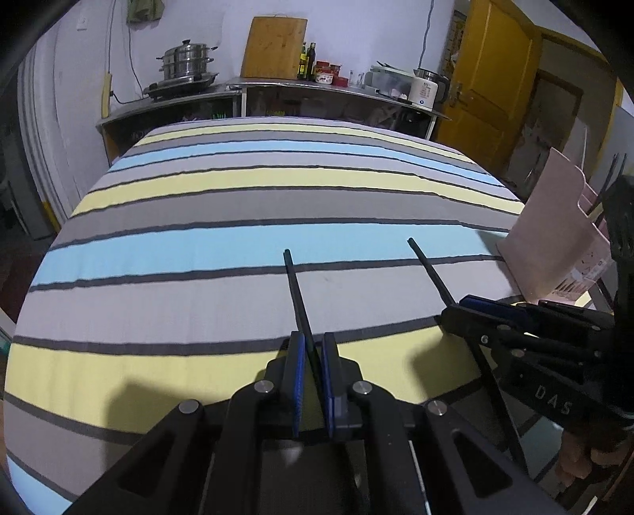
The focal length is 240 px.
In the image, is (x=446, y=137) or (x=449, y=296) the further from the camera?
(x=446, y=137)

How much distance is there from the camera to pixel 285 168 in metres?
0.254

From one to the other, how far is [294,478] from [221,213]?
19.5 centimetres

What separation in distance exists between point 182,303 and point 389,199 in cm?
21.5

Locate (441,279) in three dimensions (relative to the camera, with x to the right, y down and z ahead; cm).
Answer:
(10.1, 0.2, 17.5)

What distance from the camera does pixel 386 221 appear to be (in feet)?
0.699

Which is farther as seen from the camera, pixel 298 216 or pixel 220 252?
pixel 298 216

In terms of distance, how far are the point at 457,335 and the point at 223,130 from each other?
0.431 m

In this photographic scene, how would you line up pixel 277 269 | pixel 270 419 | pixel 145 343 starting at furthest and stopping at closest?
pixel 277 269 > pixel 145 343 > pixel 270 419

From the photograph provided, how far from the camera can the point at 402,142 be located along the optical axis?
419 millimetres

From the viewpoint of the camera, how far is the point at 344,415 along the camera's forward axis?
0.228ft

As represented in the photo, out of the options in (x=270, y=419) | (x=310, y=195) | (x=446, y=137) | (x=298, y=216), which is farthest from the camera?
(x=446, y=137)

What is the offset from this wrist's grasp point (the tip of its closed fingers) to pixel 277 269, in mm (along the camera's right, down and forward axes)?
(-24, -39, 29)

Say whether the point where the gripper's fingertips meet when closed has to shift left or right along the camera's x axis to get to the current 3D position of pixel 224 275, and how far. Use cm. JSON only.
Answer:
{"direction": "left", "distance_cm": 5.8}

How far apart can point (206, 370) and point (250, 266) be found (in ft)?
0.246

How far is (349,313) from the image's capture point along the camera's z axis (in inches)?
5.74

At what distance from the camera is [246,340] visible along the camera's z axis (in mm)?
126

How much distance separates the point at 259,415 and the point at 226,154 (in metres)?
0.300

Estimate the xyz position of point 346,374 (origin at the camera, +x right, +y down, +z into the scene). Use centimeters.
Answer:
(1.3, 3.8, 9.0)

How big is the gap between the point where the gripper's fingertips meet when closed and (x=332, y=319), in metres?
0.018

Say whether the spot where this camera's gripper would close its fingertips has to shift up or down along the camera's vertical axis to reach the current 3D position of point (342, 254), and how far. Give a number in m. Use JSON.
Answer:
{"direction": "up", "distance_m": 0.052}

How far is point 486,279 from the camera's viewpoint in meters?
0.185

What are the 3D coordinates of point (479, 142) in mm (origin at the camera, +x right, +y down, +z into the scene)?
(1183, -965, 1247)

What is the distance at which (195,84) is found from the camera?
2.370 feet

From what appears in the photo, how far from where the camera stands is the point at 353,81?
1123mm

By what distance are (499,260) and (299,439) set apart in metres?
0.254

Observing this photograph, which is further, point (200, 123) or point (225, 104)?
point (225, 104)
